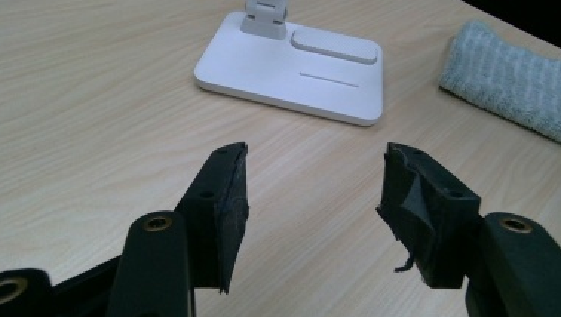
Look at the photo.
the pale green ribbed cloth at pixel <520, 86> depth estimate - 32 centimeters
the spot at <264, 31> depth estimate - 32 centimeters
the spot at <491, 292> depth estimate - 7 centimeters
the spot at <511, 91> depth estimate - 32 centimeters
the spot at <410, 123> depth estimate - 29 centimeters
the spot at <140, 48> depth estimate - 31 centimeters
